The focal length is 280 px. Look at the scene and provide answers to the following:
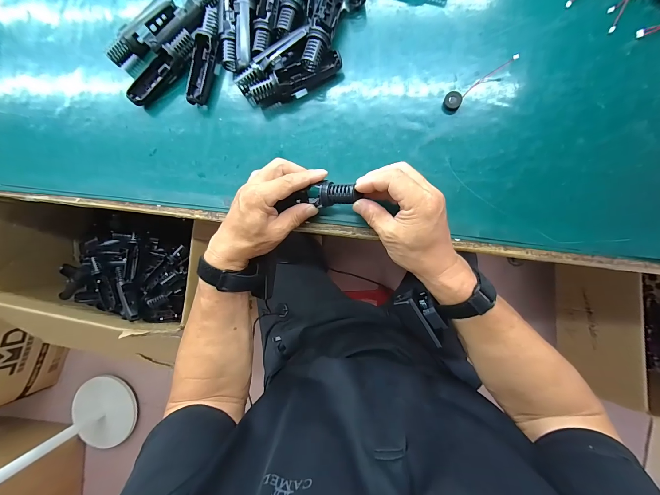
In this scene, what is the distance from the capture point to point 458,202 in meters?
0.344

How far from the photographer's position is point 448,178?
348 mm

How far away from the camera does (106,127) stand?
418mm

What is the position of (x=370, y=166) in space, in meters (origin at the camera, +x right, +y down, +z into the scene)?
(0.052, -0.105, 0.363)

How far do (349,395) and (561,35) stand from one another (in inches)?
19.08

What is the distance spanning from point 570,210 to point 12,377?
1.719 meters

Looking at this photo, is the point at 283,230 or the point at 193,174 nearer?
the point at 283,230

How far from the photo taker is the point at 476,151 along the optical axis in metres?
0.347

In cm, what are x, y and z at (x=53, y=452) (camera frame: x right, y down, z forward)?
(-104.0, 77.0, 105.9)

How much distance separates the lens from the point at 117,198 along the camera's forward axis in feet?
1.338

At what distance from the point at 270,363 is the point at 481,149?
19.72 inches

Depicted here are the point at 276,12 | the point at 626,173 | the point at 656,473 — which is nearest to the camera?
the point at 626,173

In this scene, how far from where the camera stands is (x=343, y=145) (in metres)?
0.370

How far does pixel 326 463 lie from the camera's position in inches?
8.79

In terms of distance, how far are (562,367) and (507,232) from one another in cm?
15.0

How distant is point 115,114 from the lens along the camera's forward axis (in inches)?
16.36

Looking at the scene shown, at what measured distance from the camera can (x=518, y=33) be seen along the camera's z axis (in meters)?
0.345

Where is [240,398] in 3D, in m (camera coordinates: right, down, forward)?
(-0.113, 0.192, 0.357)

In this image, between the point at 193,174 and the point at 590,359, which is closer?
the point at 193,174

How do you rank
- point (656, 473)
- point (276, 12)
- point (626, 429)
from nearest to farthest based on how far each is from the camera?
1. point (276, 12)
2. point (626, 429)
3. point (656, 473)

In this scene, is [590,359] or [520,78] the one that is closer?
[520,78]

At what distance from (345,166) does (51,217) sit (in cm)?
83.6

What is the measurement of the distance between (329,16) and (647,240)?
465 millimetres
